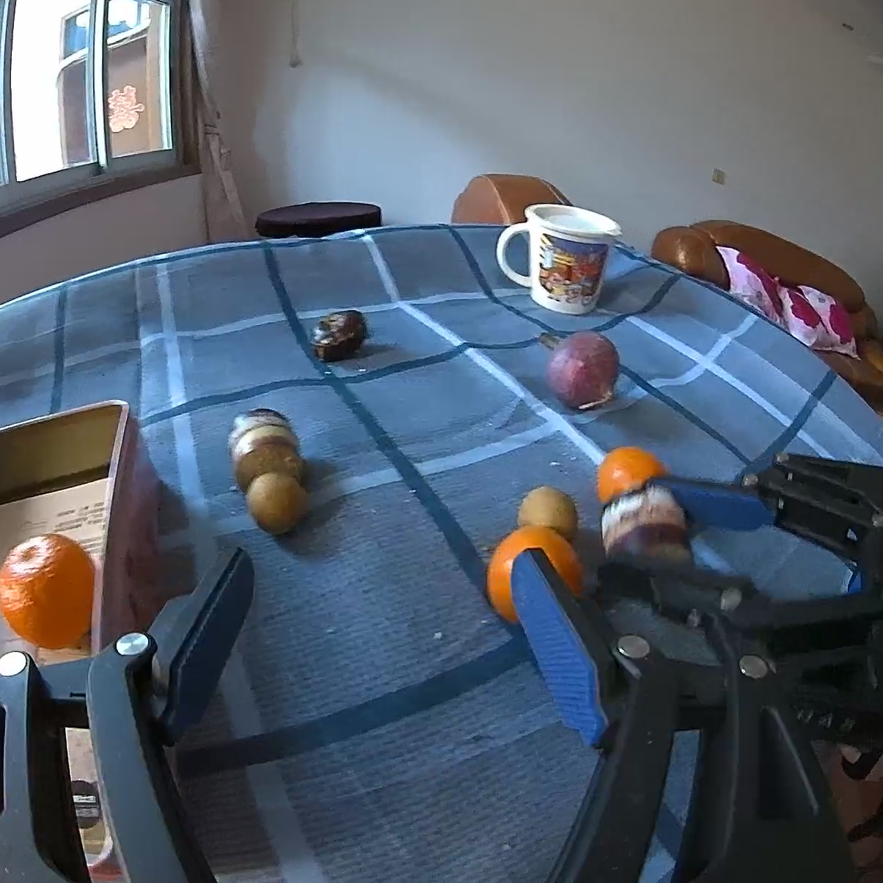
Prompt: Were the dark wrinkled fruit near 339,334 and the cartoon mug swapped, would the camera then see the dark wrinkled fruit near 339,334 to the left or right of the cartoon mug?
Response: right

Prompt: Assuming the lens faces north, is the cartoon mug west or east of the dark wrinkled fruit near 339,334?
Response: east

